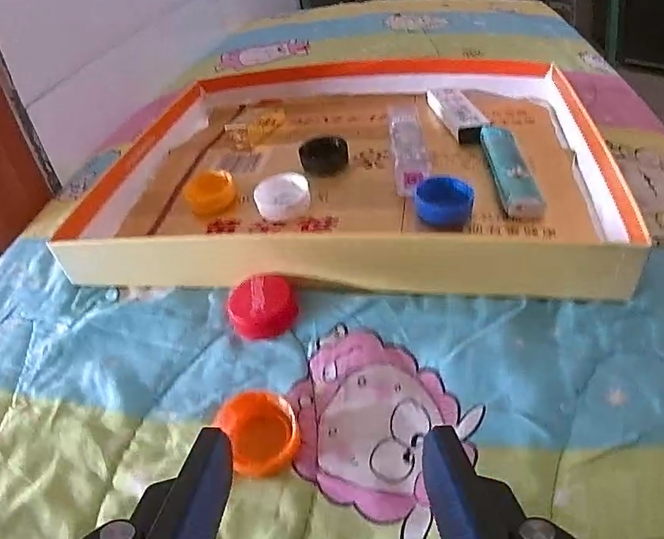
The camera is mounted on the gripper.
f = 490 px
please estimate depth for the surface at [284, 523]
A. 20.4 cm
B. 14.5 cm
B. 14.5 cm

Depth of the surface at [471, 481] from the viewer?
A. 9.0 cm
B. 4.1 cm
A. 9.0 cm

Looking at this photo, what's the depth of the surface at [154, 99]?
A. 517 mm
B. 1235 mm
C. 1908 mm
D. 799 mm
A. 517 mm

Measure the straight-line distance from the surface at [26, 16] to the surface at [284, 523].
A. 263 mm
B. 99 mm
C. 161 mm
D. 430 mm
D. 430 mm

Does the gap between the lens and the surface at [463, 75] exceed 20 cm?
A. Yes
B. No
A. Yes

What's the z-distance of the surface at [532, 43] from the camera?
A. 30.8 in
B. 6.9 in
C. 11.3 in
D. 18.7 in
D. 18.7 in

